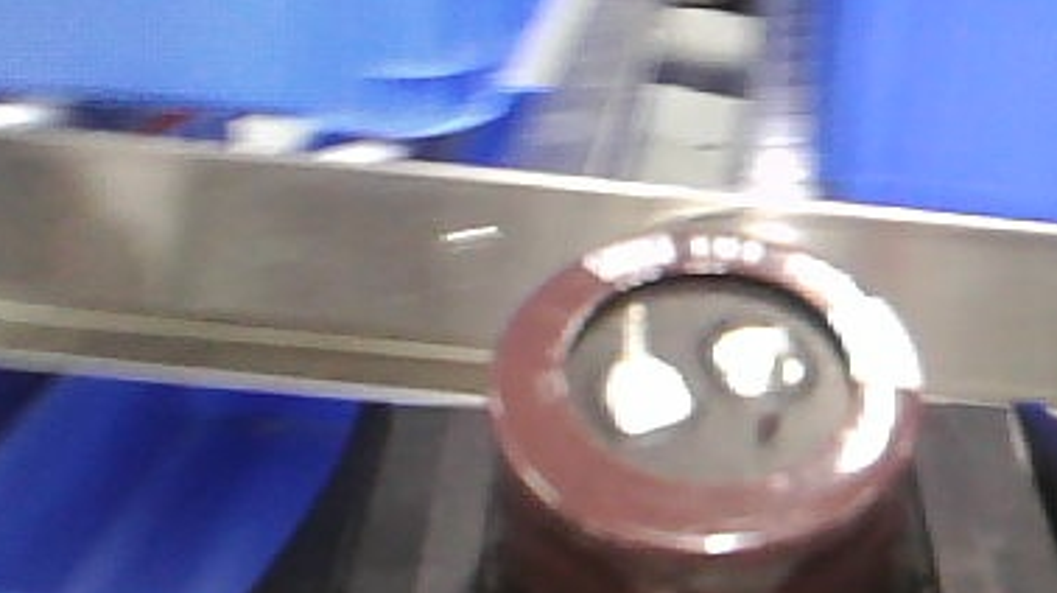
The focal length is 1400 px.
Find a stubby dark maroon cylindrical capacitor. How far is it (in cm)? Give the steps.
Pixel: (703, 538)
Edge pixels: (501, 537), (899, 537)
Size in pixels = 899 - 501 = 398 px
Real size ≈ 2.6 cm
Distance = focal length × real size / size in pixels = 1400 × 2.6 / 398 = 9.1 cm
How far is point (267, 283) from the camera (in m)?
0.49
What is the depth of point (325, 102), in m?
0.53
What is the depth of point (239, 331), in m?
0.50
